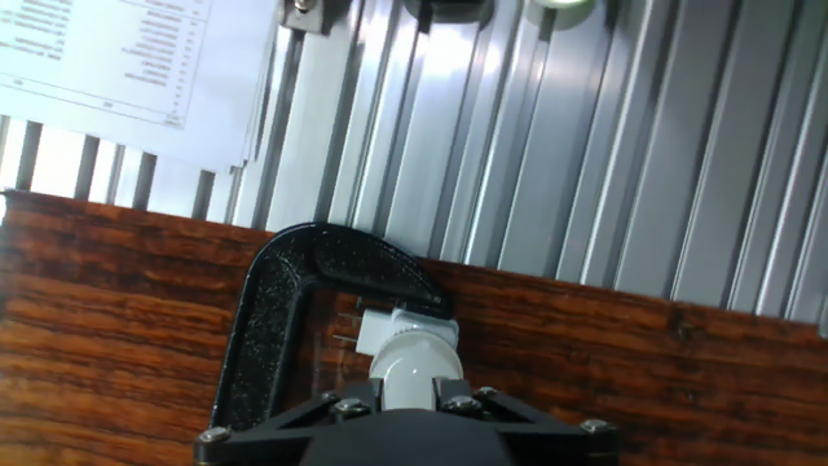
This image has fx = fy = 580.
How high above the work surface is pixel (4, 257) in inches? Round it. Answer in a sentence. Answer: It's 0 inches up.
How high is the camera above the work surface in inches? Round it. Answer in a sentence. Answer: The camera is at 15 inches.
